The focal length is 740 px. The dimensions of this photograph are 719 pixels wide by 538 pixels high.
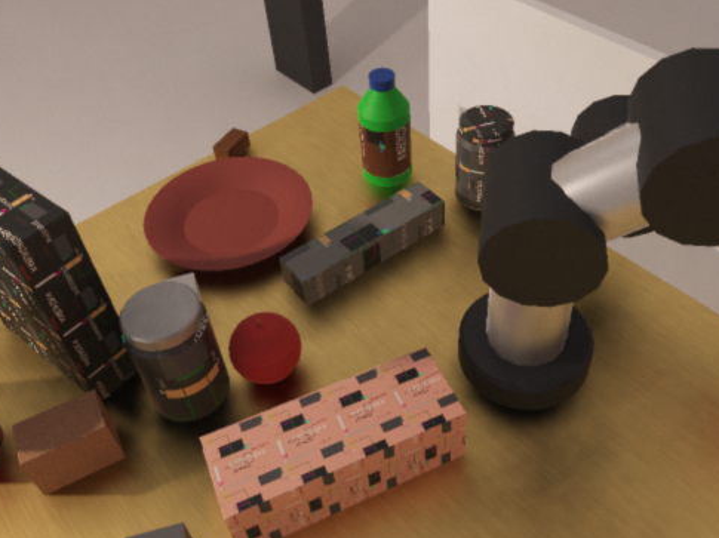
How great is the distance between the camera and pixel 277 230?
0.864m

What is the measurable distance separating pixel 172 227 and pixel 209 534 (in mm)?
378

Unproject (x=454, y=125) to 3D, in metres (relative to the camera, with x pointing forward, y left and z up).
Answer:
(1.230, -0.160, 0.243)

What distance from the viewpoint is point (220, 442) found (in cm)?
61.0

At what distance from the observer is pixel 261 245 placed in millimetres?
849

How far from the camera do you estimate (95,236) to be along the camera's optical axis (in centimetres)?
89.0

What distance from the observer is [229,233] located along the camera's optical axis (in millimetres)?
870

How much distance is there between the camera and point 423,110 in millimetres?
2391

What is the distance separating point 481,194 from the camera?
2.775ft

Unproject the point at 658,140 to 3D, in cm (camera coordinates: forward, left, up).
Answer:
(47.8, -20.0, 8.6)

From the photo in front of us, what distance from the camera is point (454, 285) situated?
0.794 metres

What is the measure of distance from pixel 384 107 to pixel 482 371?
0.333 m

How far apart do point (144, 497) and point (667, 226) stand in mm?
486

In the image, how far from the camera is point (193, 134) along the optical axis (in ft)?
7.832

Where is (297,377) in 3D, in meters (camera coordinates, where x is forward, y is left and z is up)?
(0.729, 0.060, -0.105)
